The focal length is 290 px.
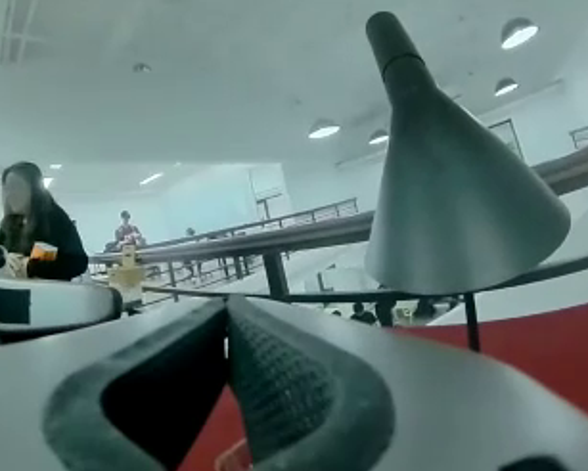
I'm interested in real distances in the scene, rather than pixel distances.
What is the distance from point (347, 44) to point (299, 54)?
85.6cm

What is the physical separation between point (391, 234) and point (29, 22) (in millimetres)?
3706

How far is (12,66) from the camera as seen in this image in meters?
2.094

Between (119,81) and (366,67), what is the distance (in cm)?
452.0

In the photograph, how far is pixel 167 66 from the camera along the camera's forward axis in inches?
141.38

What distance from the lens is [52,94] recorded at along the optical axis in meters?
2.669

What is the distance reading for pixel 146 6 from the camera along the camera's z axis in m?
2.349

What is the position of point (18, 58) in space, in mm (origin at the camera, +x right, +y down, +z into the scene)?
(-3319, -2009, 2048)

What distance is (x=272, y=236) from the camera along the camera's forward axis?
1.055 metres

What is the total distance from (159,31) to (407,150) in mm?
4093

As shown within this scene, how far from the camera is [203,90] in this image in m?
4.237

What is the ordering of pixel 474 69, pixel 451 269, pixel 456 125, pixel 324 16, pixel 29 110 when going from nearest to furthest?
pixel 451 269 < pixel 456 125 < pixel 29 110 < pixel 324 16 < pixel 474 69

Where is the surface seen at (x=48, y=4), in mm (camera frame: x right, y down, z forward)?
(-2569, -2382, 1716)

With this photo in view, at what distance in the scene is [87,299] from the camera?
0.137 meters

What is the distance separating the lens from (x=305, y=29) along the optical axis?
3.661 meters

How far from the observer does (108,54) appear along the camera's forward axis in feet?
9.573

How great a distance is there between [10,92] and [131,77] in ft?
5.712

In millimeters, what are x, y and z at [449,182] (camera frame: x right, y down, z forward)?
(97, -28, 175)

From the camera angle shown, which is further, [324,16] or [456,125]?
[324,16]

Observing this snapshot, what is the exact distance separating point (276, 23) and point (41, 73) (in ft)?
11.184

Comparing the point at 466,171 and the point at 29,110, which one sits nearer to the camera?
the point at 466,171

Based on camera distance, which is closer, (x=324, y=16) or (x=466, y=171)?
(x=466, y=171)

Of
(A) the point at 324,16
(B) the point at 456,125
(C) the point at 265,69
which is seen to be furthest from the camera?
(C) the point at 265,69
